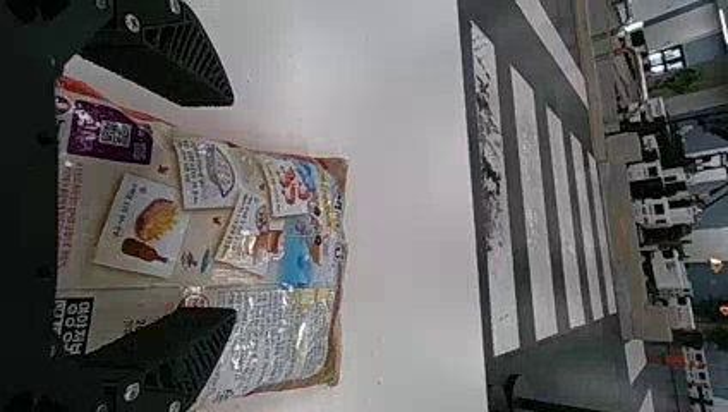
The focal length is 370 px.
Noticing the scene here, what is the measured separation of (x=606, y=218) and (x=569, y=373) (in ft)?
10.68

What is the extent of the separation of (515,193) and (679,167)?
7641 millimetres

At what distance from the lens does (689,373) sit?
10318 mm

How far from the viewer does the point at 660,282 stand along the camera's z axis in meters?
7.14

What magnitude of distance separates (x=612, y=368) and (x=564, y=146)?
2.74m

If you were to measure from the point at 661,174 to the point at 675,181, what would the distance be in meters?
0.49

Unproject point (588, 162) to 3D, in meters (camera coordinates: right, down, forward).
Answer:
(3.003, -0.581, 5.103)

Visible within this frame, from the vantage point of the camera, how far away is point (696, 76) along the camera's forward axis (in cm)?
1052.3

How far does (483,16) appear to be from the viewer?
2842 millimetres

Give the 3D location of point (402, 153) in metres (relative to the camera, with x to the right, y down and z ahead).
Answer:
(0.037, -0.057, 0.421)

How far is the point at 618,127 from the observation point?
5.80 meters

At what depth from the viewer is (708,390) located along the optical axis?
1007.3 cm

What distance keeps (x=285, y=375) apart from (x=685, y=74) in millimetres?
14393

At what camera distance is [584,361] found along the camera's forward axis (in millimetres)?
3599

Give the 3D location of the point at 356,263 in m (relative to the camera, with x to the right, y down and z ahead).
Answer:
(-0.012, 0.054, 0.339)

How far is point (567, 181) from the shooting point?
4.05 metres

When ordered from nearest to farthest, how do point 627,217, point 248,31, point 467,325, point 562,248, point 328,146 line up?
point 248,31, point 328,146, point 467,325, point 562,248, point 627,217

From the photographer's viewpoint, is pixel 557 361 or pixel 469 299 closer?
pixel 469 299

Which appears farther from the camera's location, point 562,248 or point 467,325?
point 562,248

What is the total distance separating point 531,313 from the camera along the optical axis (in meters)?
2.71

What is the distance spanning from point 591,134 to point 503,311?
4444mm

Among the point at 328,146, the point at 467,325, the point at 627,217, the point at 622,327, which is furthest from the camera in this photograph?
the point at 627,217

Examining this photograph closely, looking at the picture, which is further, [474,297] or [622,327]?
[622,327]
